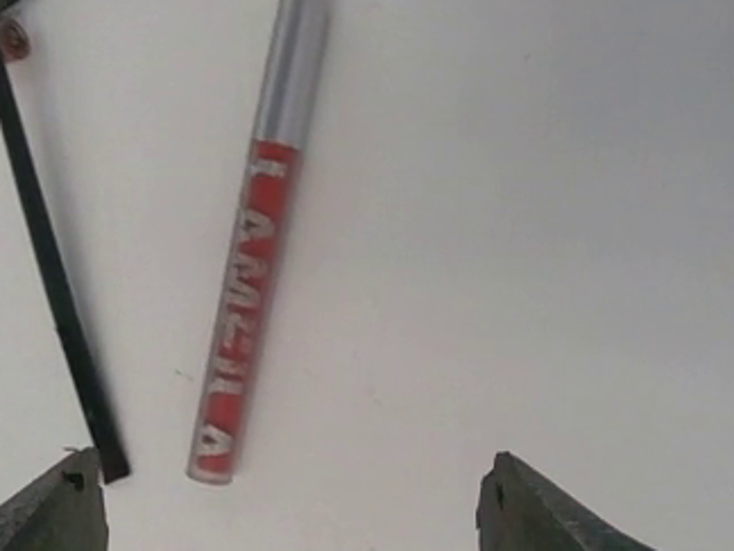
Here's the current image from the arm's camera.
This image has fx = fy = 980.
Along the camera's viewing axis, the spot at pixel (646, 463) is 23.0 centimeters out.
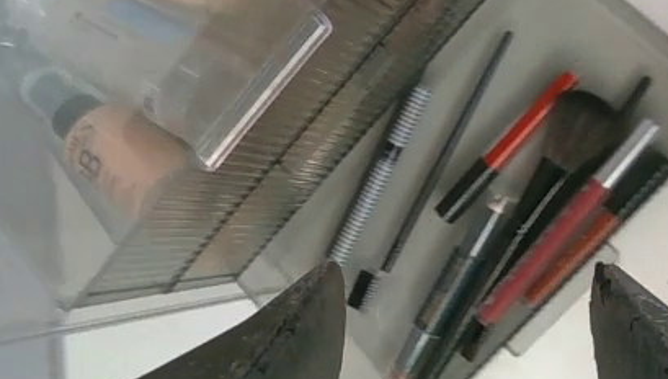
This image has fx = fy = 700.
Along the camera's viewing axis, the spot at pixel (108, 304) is 31.5 centimeters out.
